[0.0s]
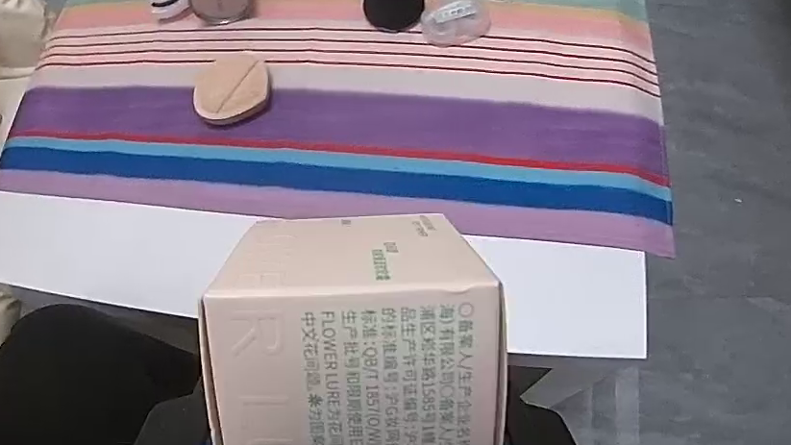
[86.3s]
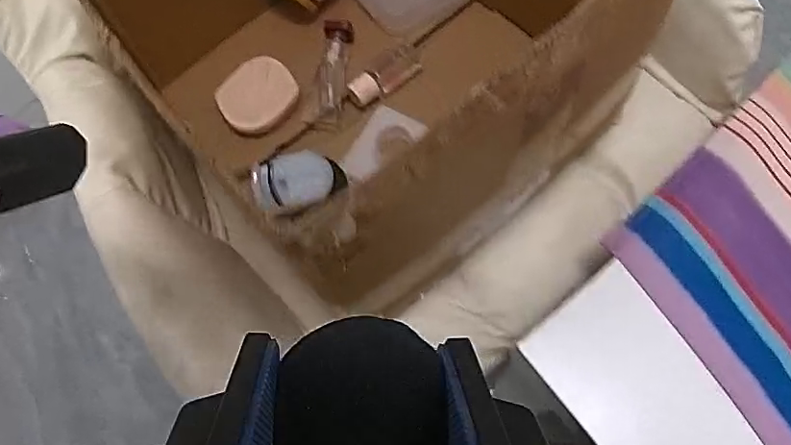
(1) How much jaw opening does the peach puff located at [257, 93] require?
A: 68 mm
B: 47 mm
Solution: A
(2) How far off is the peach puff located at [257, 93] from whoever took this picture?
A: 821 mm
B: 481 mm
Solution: B
